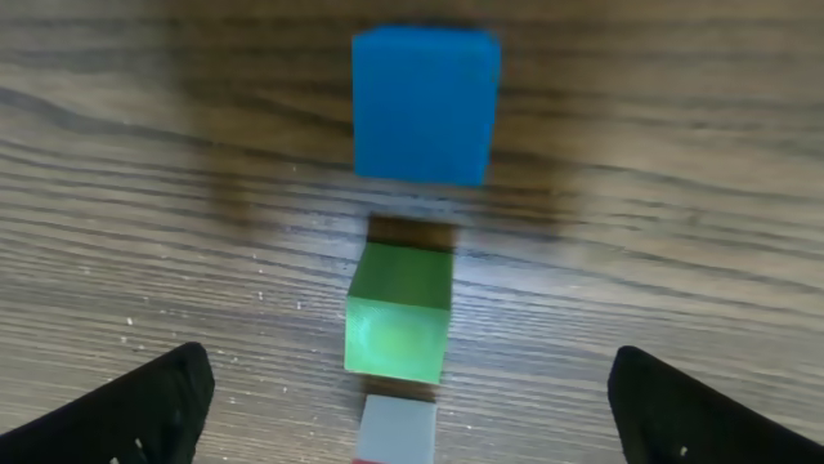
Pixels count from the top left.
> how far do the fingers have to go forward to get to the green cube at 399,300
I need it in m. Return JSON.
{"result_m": 0.01}
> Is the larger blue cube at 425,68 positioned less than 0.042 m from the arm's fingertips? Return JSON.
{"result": false}
